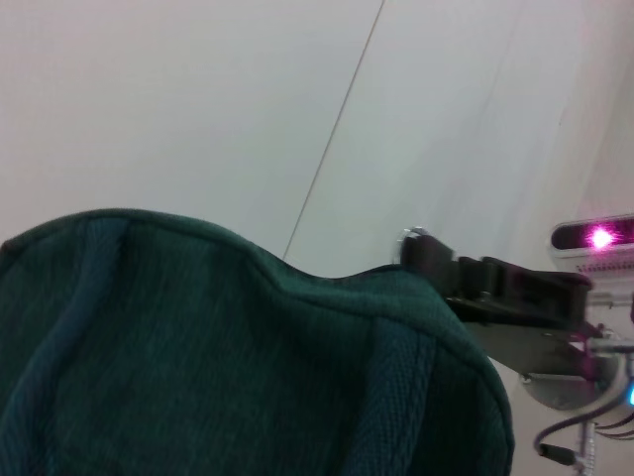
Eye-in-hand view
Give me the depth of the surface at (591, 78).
Around 1.329 m.
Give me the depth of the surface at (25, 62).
Around 0.412 m.
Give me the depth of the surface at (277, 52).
Around 0.588 m.
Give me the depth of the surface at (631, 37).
Around 1.482 m.
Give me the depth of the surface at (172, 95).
Around 0.508 m.
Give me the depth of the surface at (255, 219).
Around 0.624 m.
